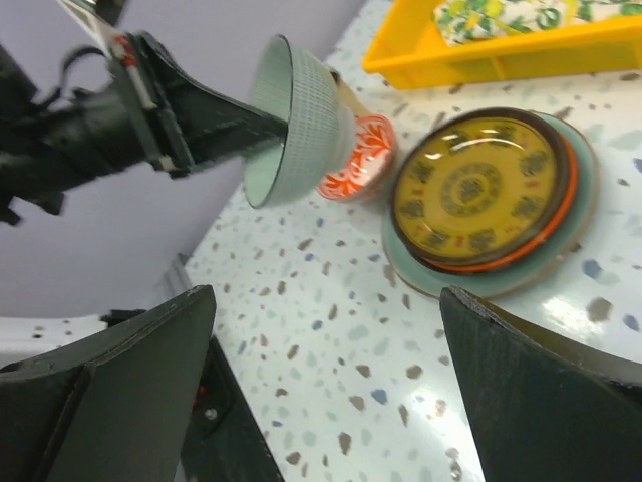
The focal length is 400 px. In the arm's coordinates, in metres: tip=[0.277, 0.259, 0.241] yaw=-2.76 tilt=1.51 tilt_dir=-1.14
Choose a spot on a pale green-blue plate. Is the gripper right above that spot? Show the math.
Pale green-blue plate: pixel (516, 276)
Going straight down, the gripper lands at: (521, 404)
Error right in the image ≈ 0.029 m
Error up in the image ≈ 0.085 m
Image right, in the arm's axes = (cos(yaw), sin(yaw)) = (cos(-2.76), sin(-2.76)) = (-0.928, -0.372)
Image up, in the arm's axes = (-sin(yaw), cos(yaw)) = (0.372, -0.928)
Move = error right * image right + error up * image up = 0.029 * (-0.928, -0.372) + 0.085 * (0.372, -0.928) = (0.005, -0.090) m
Target = tip + move = (0.277, 0.259) + (0.005, -0.090) = (0.282, 0.169) m
Length of the move = sqrt(0.005^2 + (-0.090)^2) = 0.090 m
Lined up (within 0.02 m)? 0.090 >= 0.02, so no
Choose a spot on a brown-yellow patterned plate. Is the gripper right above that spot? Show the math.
Brown-yellow patterned plate: pixel (485, 188)
Going straight down, the gripper lands at: (521, 404)
Error right in the image ≈ 0.030 m (as if seen from straight overhead; perspective puts the point's pixel left of the landing spot)
Error up in the image ≈ 0.165 m
Image right, in the arm's axes = (cos(yaw), sin(yaw)) = (cos(-2.76), sin(-2.76)) = (-0.928, -0.372)
Image up, in the arm's axes = (-sin(yaw), cos(yaw)) = (0.372, -0.928)
Move = error right * image right + error up * image up = 0.030 * (-0.928, -0.372) + 0.165 * (0.372, -0.928) = (0.034, -0.164) m
Target = tip + move = (0.277, 0.259) + (0.034, -0.164) = (0.311, 0.095) m
Length of the move = sqrt(0.034^2 + (-0.164)^2) = 0.167 m
Lined up (within 0.02 m)? 0.167 >= 0.02, so no
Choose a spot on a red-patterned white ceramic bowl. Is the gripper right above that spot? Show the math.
Red-patterned white ceramic bowl: pixel (373, 133)
Going straight down, the gripper lands at: (521, 404)
Error right in the image ≈ -0.074 m
Error up in the image ≈ 0.318 m
Image right, in the arm's axes = (cos(yaw), sin(yaw)) = (cos(-2.76), sin(-2.76)) = (-0.928, -0.372)
Image up, in the arm's axes = (-sin(yaw), cos(yaw)) = (0.372, -0.928)
Move = error right * image right + error up * image up = -0.074 * (-0.928, -0.372) + 0.318 * (0.372, -0.928) = (0.187, -0.268) m
Target = tip + move = (0.277, 0.259) + (0.187, -0.268) = (0.464, -0.009) m
Length of the move = sqrt(0.187^2 + (-0.268)^2) = 0.327 m
Lined up (within 0.02 m)? 0.327 >= 0.02, so no
